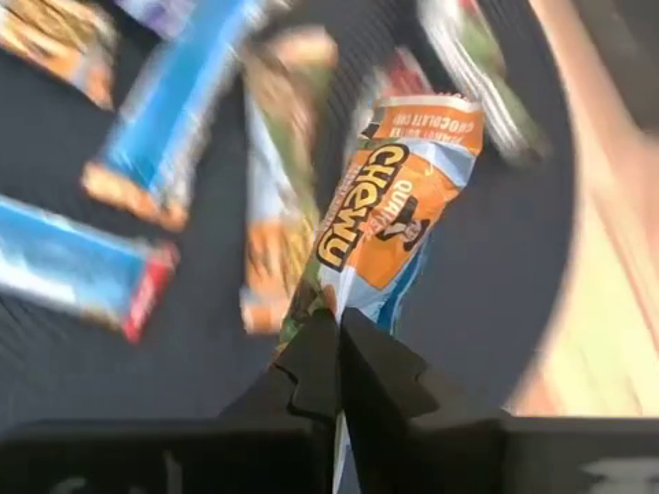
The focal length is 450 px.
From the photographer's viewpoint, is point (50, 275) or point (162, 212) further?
point (162, 212)

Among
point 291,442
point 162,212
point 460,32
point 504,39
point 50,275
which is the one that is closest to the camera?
point 291,442

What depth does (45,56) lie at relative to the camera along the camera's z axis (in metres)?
0.17

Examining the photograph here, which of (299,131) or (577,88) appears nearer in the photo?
(299,131)

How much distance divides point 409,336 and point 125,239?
14.1 centimetres

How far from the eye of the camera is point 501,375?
23.5 cm

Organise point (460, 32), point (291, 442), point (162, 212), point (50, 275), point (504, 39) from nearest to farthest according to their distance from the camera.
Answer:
point (291, 442), point (50, 275), point (162, 212), point (460, 32), point (504, 39)

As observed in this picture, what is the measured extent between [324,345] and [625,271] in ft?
0.82

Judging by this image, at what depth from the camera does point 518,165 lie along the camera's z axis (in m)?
0.25

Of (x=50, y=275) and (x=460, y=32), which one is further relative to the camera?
(x=460, y=32)

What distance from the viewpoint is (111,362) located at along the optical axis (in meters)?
0.18

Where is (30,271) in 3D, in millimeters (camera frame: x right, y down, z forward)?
(-115, 9, 162)

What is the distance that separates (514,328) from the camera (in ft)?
0.79

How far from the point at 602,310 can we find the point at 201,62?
0.812 ft

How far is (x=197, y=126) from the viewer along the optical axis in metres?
0.18

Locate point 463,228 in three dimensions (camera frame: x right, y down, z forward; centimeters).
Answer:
(6.9, -1.0, 23.9)

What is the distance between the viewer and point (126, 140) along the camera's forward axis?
0.588 ft

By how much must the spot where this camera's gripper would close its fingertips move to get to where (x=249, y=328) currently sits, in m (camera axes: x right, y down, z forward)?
(-0.038, 0.018, 0.089)

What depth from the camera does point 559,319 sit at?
251 millimetres

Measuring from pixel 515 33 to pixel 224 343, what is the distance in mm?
234

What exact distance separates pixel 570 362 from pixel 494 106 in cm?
14.3

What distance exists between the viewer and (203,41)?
188 mm

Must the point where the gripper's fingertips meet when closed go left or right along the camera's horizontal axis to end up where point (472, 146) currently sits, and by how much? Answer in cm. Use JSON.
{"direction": "right", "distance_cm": 3.5}

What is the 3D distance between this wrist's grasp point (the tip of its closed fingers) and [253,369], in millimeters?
102

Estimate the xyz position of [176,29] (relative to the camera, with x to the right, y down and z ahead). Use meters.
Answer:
(-0.068, -0.096, 0.191)

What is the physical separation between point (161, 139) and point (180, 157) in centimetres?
1.0

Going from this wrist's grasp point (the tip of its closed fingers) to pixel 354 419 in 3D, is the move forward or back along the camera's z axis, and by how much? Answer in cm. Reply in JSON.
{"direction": "back", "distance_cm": 2.6}
